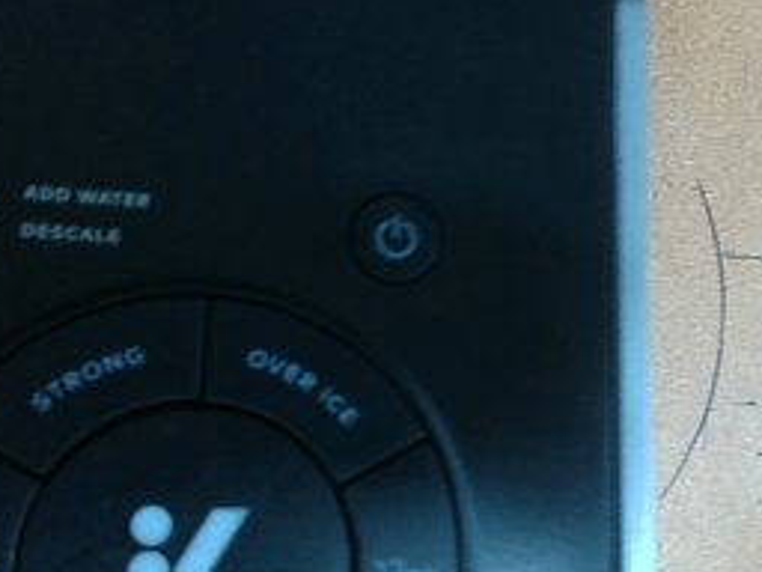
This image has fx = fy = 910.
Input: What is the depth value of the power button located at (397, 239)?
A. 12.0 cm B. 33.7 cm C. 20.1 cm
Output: A
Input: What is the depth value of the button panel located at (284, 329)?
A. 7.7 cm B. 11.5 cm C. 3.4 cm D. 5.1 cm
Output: B
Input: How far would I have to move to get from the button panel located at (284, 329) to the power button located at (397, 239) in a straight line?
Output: 1.9 cm
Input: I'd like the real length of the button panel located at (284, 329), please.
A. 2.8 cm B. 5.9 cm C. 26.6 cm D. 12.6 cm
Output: A
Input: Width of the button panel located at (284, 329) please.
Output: 1.2 cm
